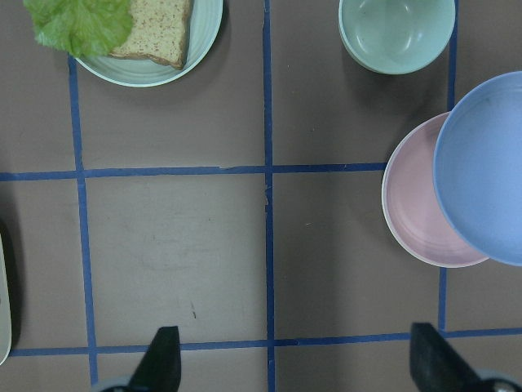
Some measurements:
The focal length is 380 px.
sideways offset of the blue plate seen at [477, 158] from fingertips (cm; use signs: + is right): +24.2
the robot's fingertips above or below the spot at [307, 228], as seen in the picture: below
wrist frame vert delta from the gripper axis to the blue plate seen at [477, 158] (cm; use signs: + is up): +7.0
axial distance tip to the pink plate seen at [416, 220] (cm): 34.7
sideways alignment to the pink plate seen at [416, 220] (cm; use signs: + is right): +18.9
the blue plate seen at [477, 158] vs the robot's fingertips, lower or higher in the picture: higher
